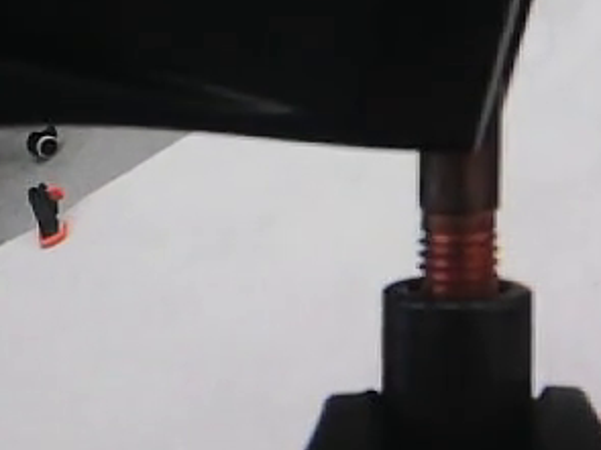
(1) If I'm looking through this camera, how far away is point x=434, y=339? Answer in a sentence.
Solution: The distance between the lens and point x=434, y=339 is 4.2 inches.
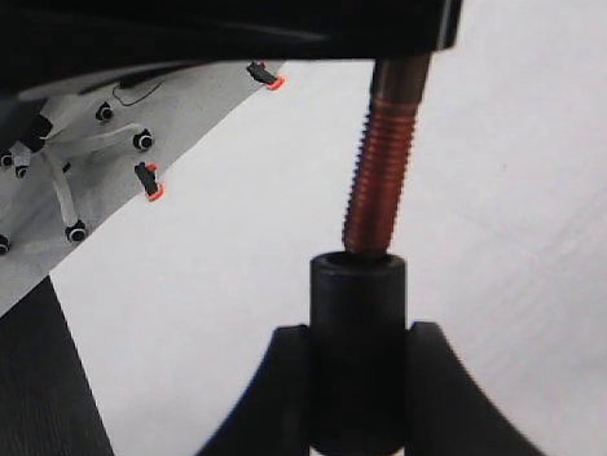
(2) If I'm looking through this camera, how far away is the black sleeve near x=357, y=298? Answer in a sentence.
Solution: The distance between the lens and the black sleeve near x=357, y=298 is 4.2 inches.
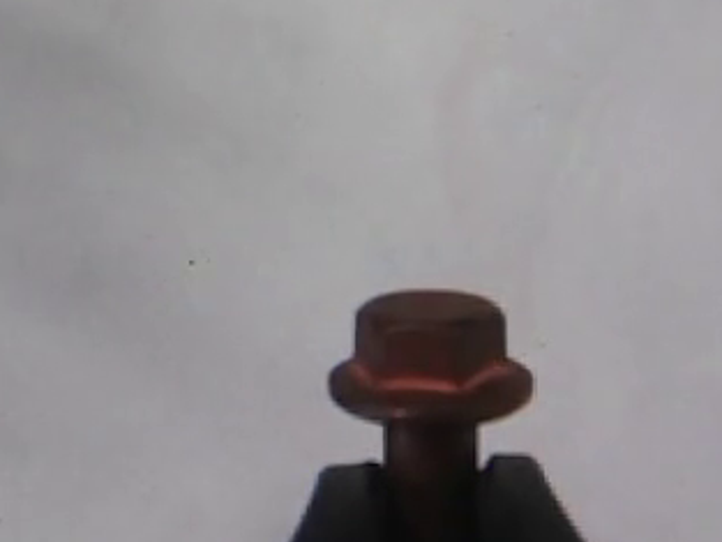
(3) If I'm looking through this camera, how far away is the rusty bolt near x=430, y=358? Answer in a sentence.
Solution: The distance between the lens and the rusty bolt near x=430, y=358 is 4.2 inches.
